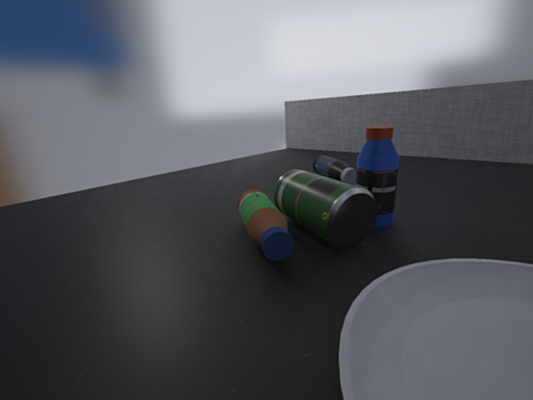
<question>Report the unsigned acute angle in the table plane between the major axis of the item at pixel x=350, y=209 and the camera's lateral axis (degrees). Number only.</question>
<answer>64</answer>
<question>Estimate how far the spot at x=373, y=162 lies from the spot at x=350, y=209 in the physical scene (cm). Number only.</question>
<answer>8.3</answer>
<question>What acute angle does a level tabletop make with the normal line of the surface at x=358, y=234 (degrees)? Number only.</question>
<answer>0</answer>
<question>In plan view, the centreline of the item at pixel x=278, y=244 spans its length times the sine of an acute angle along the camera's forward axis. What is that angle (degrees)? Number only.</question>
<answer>77</answer>
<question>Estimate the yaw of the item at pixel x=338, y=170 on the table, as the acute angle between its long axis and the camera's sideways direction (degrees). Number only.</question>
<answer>77</answer>
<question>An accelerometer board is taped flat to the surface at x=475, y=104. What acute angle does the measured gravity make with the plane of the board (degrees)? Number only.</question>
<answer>0</answer>
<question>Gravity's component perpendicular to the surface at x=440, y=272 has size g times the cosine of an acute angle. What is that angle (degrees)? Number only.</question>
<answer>31</answer>
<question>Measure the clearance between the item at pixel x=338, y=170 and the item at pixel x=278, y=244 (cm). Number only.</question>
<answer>17.7</answer>
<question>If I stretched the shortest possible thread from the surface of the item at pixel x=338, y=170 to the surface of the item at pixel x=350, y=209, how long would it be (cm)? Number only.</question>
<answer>12.1</answer>
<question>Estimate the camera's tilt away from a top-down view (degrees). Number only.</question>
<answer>72</answer>
